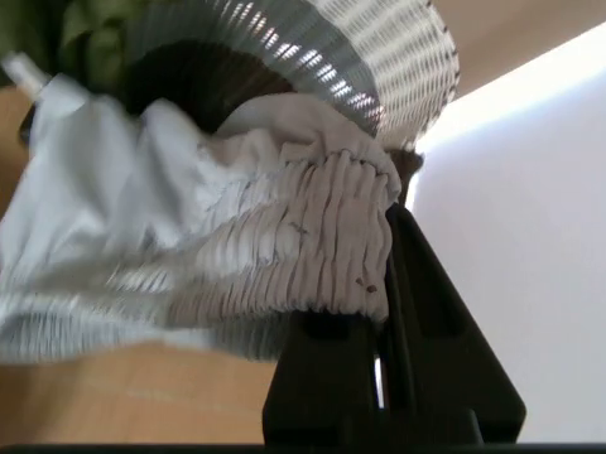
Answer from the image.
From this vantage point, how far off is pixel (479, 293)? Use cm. 72.8
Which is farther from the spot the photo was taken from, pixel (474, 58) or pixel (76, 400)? pixel (474, 58)
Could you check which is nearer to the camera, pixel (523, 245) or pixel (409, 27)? pixel (409, 27)
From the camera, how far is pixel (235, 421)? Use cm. 73.4
